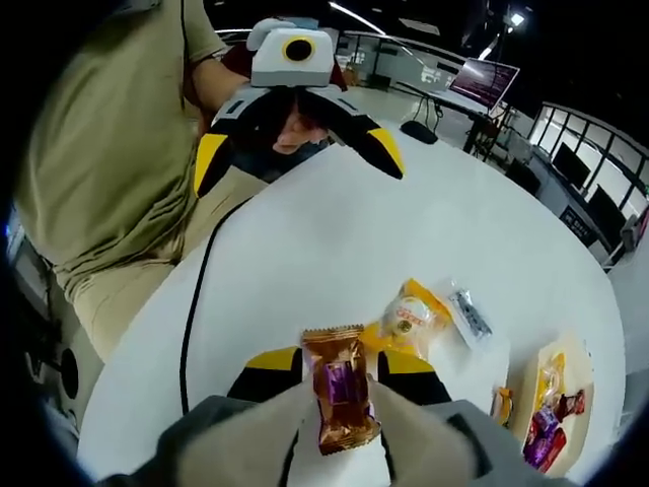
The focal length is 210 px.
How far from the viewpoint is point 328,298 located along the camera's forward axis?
164mm

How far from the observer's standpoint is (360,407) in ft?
0.340

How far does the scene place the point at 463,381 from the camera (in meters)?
0.128

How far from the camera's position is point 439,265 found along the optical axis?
0.657 feet

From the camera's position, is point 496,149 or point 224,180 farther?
point 496,149

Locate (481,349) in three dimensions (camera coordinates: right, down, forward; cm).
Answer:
(11.9, 7.9, 13.4)

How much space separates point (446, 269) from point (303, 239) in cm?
14.6

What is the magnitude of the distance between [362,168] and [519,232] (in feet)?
0.974

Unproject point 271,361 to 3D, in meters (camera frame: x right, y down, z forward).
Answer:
(-0.030, 0.050, 0.086)

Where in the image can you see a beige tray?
(555,356)

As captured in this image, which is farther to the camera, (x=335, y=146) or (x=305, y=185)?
(x=335, y=146)

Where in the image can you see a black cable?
(193, 304)

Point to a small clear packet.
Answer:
(470, 312)

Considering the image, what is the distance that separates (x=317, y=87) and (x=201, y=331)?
24.6 centimetres

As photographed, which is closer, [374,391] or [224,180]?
[374,391]

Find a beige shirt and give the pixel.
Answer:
(112,132)

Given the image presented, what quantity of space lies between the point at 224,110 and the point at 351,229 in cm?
17.3

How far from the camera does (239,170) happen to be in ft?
1.121

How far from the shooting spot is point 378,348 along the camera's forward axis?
0.421 feet

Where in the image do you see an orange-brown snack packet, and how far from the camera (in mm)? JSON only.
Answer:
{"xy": [340, 401], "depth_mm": 105}

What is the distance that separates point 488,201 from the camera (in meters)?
0.312

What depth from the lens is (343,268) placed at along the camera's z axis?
184mm

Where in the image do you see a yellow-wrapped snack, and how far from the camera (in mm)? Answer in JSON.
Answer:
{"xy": [410, 314], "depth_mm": 142}
